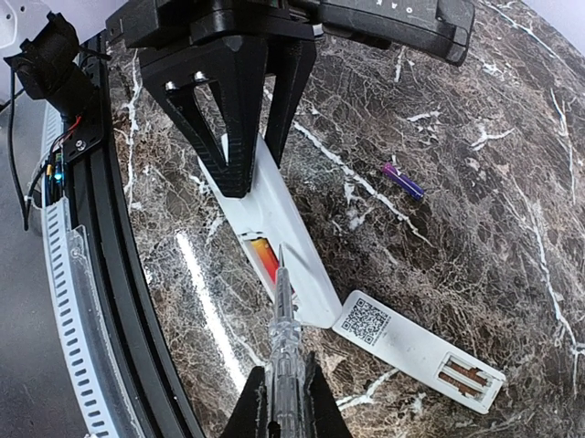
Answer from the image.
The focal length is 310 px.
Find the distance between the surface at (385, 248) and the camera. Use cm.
Roughly 25.0 centimeters.
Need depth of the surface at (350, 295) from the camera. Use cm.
It's about 22.2 centimeters away.
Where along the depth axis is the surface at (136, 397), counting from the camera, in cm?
About 23.0 centimeters.
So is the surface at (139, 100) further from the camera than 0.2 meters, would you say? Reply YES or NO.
YES
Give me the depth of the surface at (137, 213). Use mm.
It's 295 millimeters away.
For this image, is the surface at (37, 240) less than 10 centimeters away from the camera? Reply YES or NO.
NO
